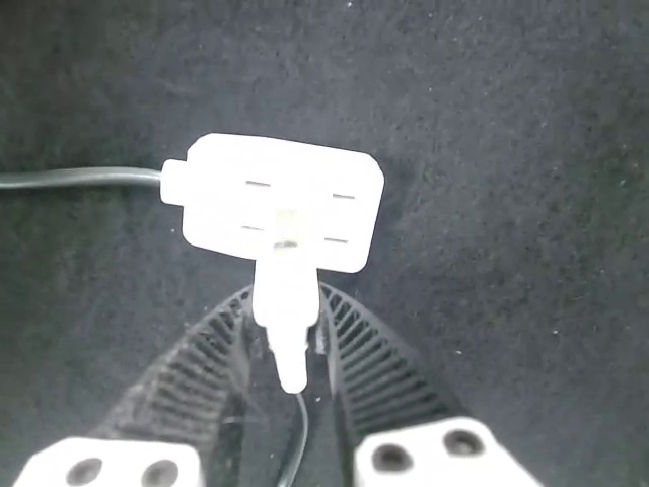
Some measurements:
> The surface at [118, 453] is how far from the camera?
I'd estimate 7.3 cm.
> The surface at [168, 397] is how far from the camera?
I'd estimate 8.6 cm.
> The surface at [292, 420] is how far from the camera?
I'd estimate 14.6 cm.
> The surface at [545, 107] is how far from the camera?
I'd estimate 12.6 cm.
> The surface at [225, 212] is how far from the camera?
I'd estimate 12.0 cm.
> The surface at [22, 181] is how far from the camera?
I'd estimate 12.6 cm.
